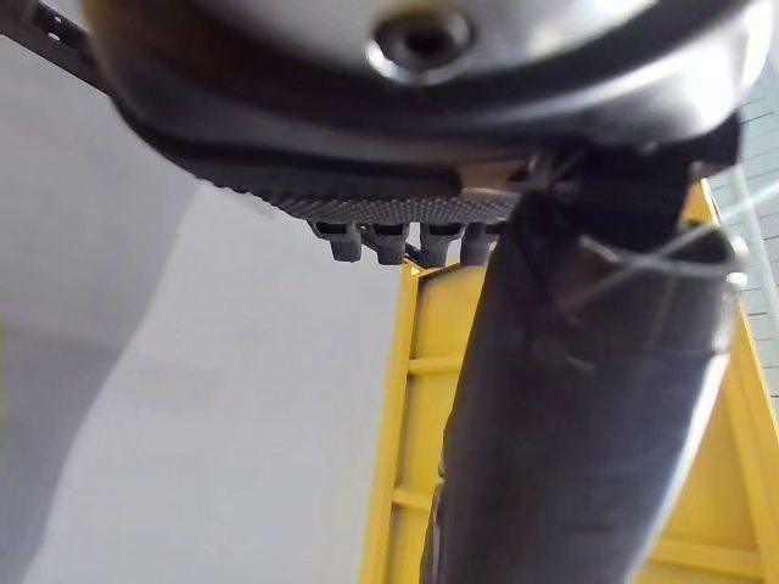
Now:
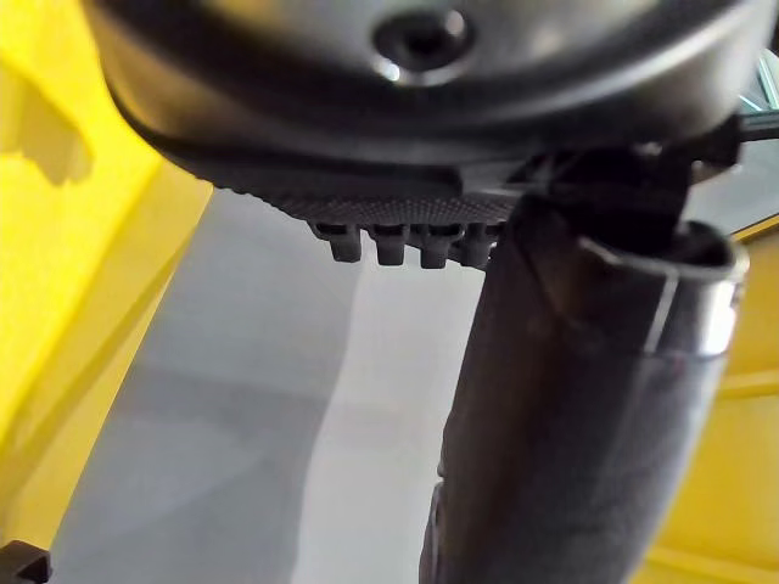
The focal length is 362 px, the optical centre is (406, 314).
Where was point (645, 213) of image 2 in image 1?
on the gripper
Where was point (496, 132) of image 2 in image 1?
on the gripper
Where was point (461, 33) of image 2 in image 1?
moved
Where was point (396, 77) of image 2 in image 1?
moved
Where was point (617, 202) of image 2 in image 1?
on the gripper
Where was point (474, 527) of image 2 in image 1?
on the gripper
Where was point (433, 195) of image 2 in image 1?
on the gripper
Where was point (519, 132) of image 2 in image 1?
on the gripper
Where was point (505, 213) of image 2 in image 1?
on the gripper
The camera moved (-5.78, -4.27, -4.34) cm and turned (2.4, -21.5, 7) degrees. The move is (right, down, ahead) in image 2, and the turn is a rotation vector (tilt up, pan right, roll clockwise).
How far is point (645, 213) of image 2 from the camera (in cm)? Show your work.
In image 1: it moves with the camera, so can't triangulate
Depth by eye ≈ 4.4 cm
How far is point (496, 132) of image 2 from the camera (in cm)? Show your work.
In image 1: it moves with the camera, so can't triangulate
Depth by eye ≈ 4.2 cm
